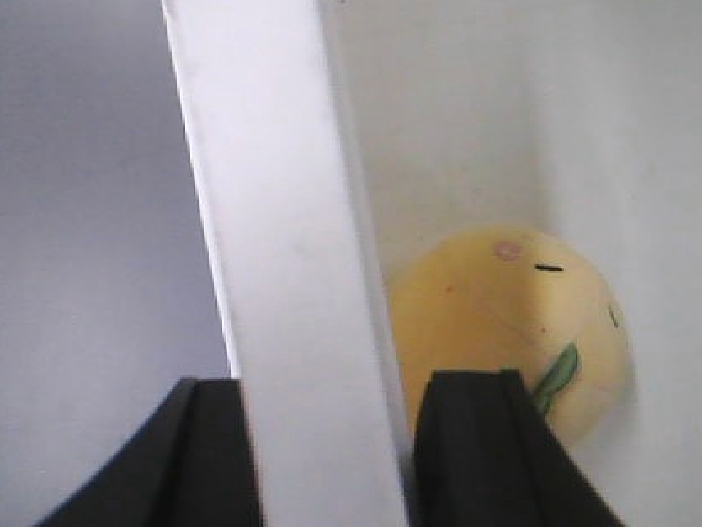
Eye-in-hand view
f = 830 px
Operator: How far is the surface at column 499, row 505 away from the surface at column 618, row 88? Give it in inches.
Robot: 10.7 inches
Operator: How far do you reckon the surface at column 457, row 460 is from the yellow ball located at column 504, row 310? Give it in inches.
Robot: 5.8 inches
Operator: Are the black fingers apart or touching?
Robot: apart
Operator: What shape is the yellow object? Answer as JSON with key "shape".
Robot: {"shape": "round"}
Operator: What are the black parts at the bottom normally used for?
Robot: gripping objects
